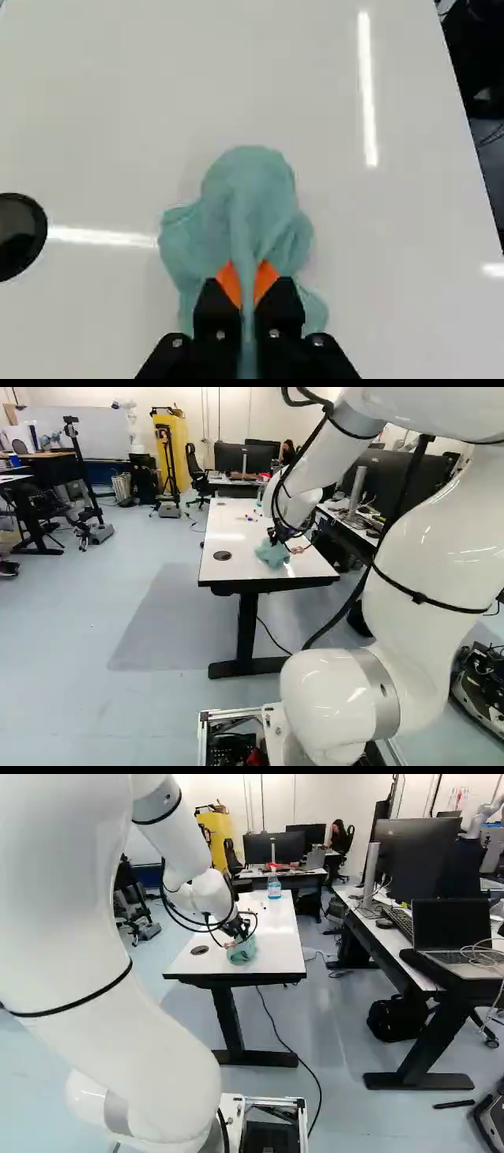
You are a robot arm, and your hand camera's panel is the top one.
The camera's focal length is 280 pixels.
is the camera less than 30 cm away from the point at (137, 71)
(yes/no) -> no
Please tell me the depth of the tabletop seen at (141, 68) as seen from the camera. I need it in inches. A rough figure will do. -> Close to 14 in.
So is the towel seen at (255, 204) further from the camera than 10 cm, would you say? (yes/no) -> yes
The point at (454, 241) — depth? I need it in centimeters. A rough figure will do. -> About 29 cm from the camera.
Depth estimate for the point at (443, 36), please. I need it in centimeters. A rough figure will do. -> 42 cm, roughly.
